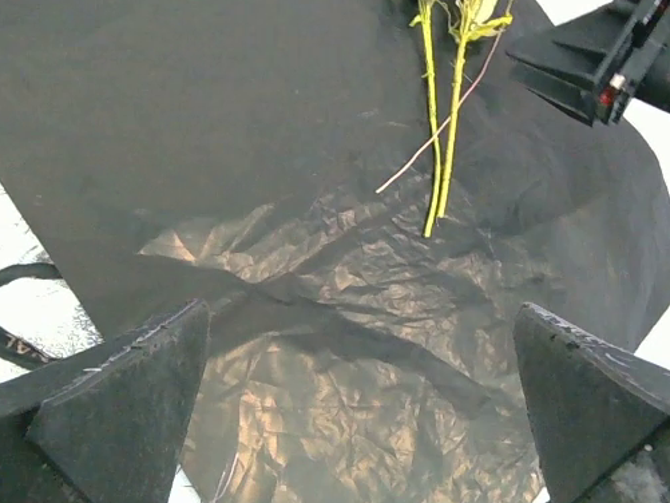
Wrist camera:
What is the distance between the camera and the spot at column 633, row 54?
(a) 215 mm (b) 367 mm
b
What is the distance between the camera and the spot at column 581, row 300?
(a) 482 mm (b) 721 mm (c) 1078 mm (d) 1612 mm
a
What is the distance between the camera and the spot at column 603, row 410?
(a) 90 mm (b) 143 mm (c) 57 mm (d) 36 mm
a
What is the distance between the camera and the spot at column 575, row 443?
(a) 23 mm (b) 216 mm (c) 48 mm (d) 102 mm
d
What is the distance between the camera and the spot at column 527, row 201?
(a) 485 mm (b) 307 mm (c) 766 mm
a
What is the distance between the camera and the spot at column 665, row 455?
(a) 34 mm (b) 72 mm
b
